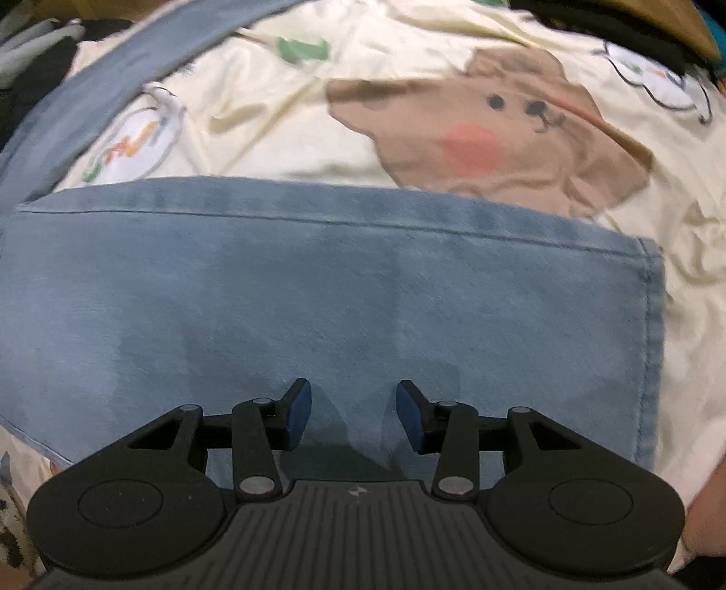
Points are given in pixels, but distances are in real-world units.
Q1. What is the Euclidean distance between the point at <360, 457> and the point at <498, 432>? Tell me briefly.
A1. I'd say 9.1 cm.

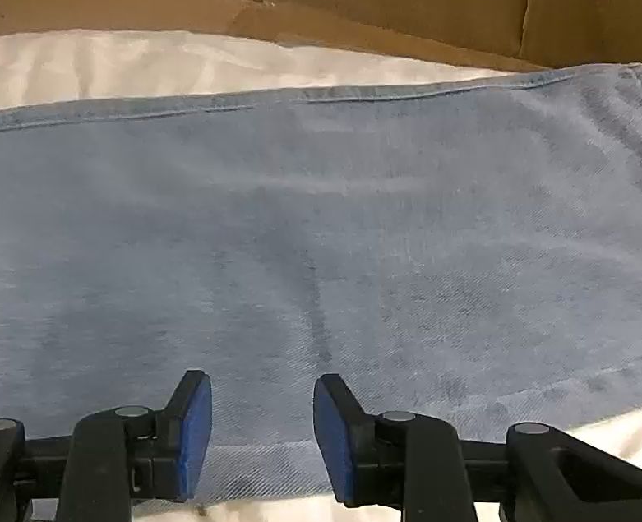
Q2. What is the Euclidean distance between the point at <214, 458> and the point at <63, 233>? Tell me briefly.
A2. I'd say 14.1 cm.

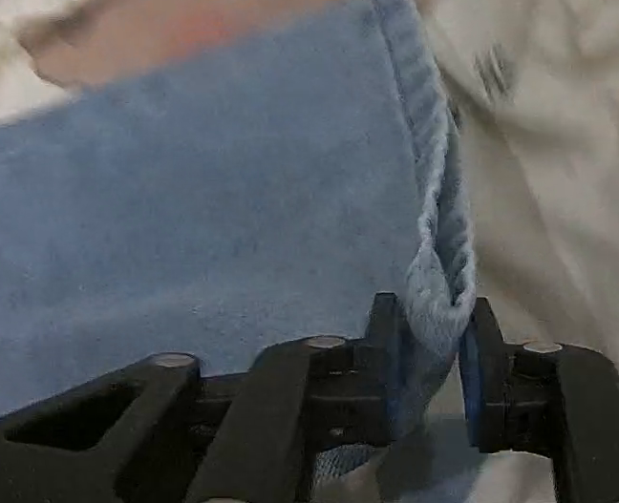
Q3. What is the Euclidean distance between the point at <290, 446> and the point at <549, 19>? Tell me briefly.
A3. I'd say 27.4 cm.

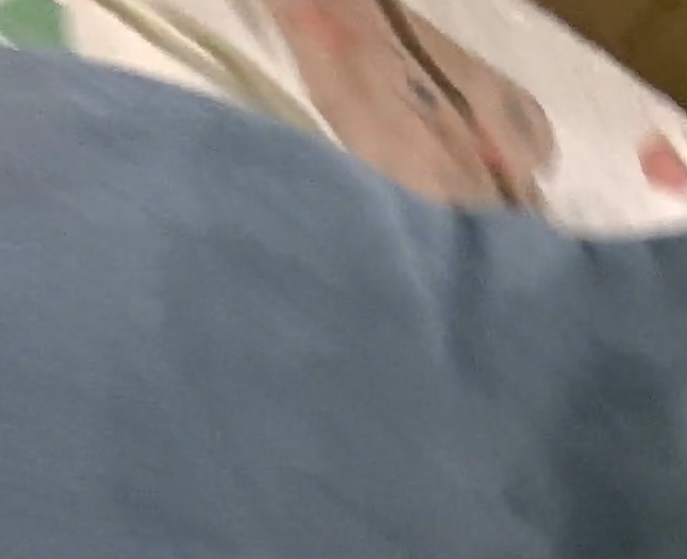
Q4. What is the Euclidean distance between the point at <513, 187> and the point at <211, 234>? Tell me briefly.
A4. I'd say 24.5 cm.

